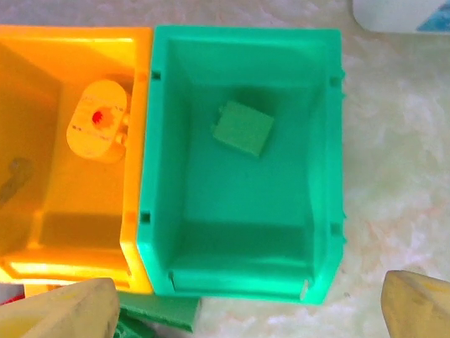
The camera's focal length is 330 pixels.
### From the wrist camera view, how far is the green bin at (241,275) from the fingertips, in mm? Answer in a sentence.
The distance from the fingertips to the green bin at (241,275) is 139 millimetres.

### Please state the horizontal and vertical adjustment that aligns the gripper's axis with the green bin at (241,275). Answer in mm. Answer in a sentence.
It's 3 millimetres left and 93 millimetres down in the gripper's frame.

